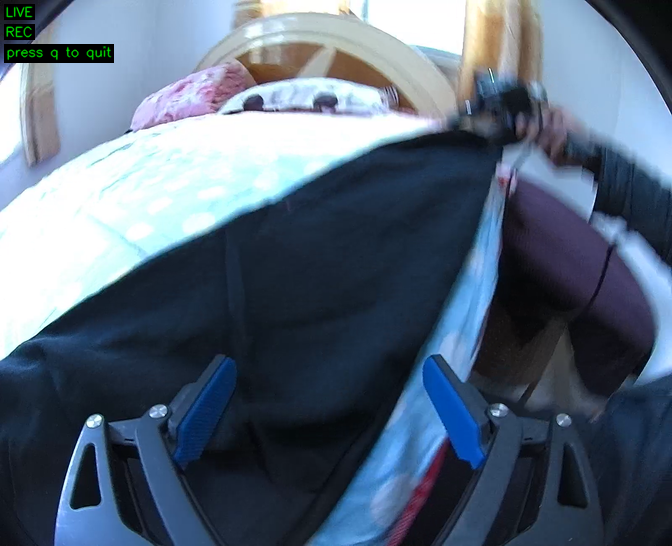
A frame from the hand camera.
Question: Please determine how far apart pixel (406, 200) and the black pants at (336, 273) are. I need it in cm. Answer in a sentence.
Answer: A straight line from pixel (406, 200) to the black pants at (336, 273) would be 10.4 cm long.

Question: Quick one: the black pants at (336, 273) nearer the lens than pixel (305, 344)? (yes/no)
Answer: no

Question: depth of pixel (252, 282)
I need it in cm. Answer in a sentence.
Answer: Measured from the camera, pixel (252, 282) is 15.7 cm away.

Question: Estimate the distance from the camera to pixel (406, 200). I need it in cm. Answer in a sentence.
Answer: The z-distance from the camera to pixel (406, 200) is 21.4 cm.

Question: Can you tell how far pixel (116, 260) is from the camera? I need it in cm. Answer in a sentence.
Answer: Seen from the camera, pixel (116, 260) lies at a depth of 17.3 cm.

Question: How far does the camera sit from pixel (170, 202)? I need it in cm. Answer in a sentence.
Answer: Pixel (170, 202) has a depth from the camera of 24.3 cm.

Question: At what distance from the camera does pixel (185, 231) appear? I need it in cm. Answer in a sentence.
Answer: Pixel (185, 231) is at a depth of 20.3 cm.

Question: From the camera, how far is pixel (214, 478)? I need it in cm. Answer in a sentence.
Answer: The camera depth at pixel (214, 478) is 8.3 cm.

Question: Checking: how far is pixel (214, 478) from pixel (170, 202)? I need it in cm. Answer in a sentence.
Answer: The distance from pixel (214, 478) to pixel (170, 202) is 27.6 cm.

